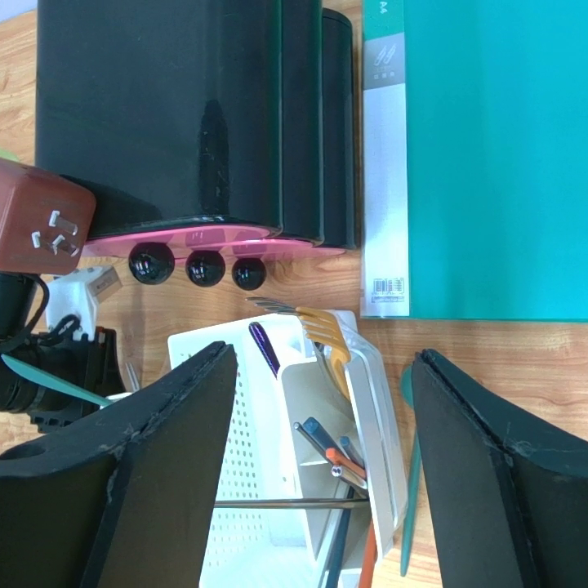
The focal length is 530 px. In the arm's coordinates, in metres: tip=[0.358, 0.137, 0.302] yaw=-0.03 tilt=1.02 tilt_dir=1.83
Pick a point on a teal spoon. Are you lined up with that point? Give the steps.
Teal spoon: at (405, 552)
Going straight down, the gripper lands at: (487, 337)
Error right in the image ≈ -0.070 m
Error up in the image ≈ -0.174 m
Image right, in the arm's axes = (cos(yaw), sin(yaw)) = (cos(-0.03), sin(-0.03)) = (1.000, -0.030)
Image up, in the arm's axes = (-sin(yaw), cos(yaw)) = (0.030, 1.000)
Move = error right × image right + error up × image up = -0.070 × (1.000, -0.030) + (-0.174) × (0.030, 1.000) = (-0.075, -0.172) m
Target = tip + move = (0.358, 0.137) + (-0.075, -0.172) = (0.283, -0.035) m
Length of the move = √((-0.075)² + (-0.172)²) = 0.188 m
Lined up (within 0.02 m)? 0.188 ≥ 0.02, so no
